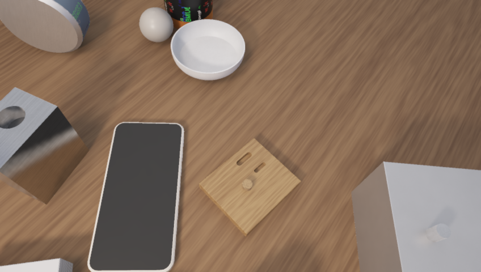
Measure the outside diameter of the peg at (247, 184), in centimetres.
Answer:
1.0
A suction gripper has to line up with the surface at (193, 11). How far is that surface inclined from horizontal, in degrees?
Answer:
90
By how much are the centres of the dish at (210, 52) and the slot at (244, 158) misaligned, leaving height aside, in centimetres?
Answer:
14.3
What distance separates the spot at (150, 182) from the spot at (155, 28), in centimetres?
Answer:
18.2
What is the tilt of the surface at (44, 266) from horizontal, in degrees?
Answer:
0
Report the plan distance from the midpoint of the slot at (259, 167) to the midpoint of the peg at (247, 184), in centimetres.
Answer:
2.4
